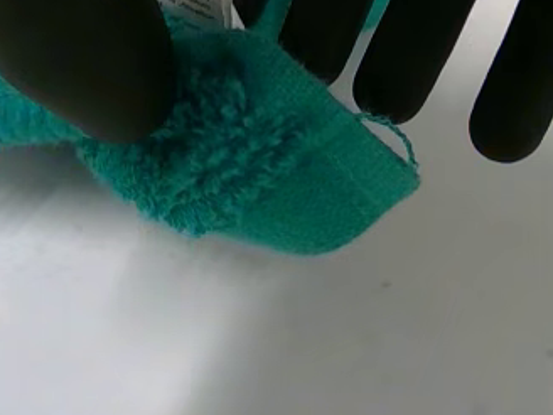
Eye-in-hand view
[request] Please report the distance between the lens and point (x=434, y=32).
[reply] roughly 127 mm
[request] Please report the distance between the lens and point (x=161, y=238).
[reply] roughly 162 mm
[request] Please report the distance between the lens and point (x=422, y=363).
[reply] roughly 156 mm
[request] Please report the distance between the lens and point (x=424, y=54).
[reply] roughly 129 mm
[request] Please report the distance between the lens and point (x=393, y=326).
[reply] roughly 160 mm
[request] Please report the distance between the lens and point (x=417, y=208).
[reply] roughly 179 mm
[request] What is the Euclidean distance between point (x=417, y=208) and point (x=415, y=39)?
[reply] roughly 62 mm
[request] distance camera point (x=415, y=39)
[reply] roughly 128 mm
